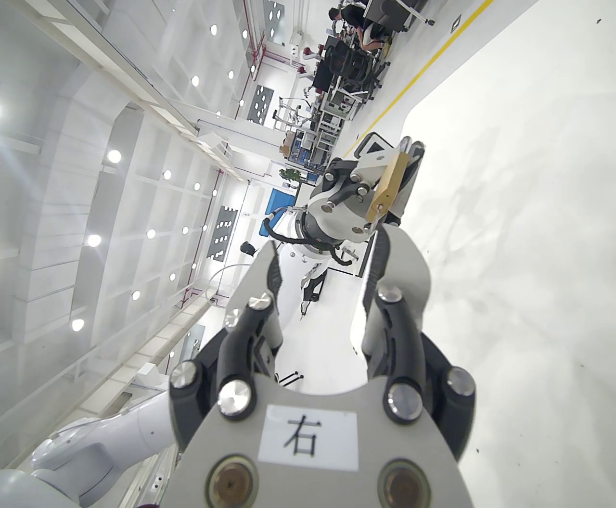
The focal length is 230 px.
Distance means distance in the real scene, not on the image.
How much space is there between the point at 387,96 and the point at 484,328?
3907 millimetres

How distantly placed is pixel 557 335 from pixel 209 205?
6703 mm

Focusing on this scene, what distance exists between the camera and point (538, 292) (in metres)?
0.195

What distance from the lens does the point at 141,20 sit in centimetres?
260.4

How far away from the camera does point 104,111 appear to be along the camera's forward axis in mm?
2601

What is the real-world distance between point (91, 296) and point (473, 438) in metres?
4.681

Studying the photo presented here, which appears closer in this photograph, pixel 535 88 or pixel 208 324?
pixel 535 88

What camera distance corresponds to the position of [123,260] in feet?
12.280

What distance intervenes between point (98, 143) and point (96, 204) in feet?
2.750

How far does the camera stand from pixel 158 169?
157.49 inches

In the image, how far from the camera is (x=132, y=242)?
384.0 cm

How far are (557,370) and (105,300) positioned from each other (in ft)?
16.425

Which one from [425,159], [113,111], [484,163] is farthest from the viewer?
[113,111]

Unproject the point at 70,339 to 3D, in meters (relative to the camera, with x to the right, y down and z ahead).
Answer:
(-3.537, 1.451, 3.012)

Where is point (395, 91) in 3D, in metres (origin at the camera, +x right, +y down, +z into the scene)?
(1.117, -2.017, 3.064)

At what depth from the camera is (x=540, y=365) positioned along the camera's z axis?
177 mm

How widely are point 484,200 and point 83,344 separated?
5.114 m

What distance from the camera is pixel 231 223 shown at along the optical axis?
6224 mm

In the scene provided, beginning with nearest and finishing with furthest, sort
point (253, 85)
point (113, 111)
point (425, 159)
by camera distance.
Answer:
point (425, 159) < point (113, 111) < point (253, 85)

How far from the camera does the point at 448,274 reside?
1.019 feet

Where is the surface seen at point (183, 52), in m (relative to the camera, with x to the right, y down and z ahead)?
(-2.104, -3.045, 3.506)

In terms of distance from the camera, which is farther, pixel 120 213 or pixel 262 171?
pixel 262 171

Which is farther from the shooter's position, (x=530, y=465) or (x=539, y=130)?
(x=539, y=130)
